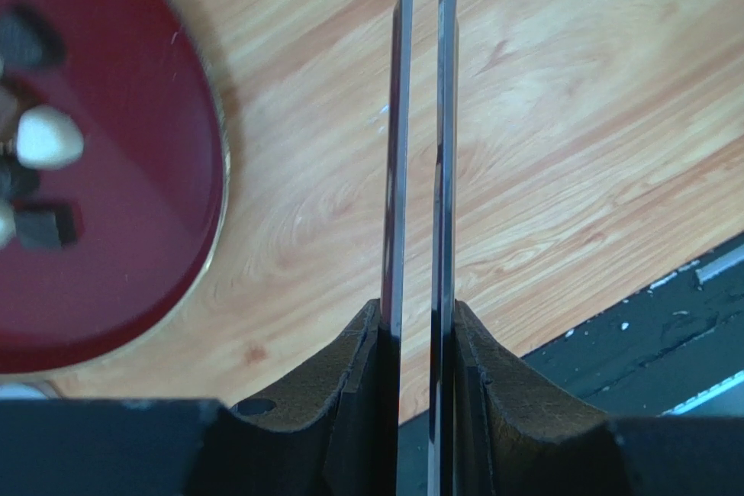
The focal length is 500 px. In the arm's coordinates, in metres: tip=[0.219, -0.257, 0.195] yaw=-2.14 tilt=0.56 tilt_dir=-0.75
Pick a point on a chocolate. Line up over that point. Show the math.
Chocolate: pixel (43, 222)
Where the gripper would land: (387, 186)
Error right in the picture ≈ -0.205 m
Error up in the picture ≈ -0.015 m
Picture right, in the arm's axes = (cos(yaw), sin(yaw)) = (cos(-2.14), sin(-2.14)) = (-0.539, -0.842)
Picture up, in the arm's axes = (-sin(yaw), cos(yaw)) = (0.842, -0.539)
Move = error right * picture right + error up * picture up = -0.205 * (-0.539, -0.842) + (-0.015) * (0.842, -0.539) = (0.098, 0.181) m
Goal = tip + move = (0.219, -0.257) + (0.098, 0.181) = (0.317, -0.076) m
Length of the move = sqrt(0.098^2 + 0.181^2) = 0.206 m
Lined up to begin with (within 0.02 m)? 0.206 >= 0.02, so no
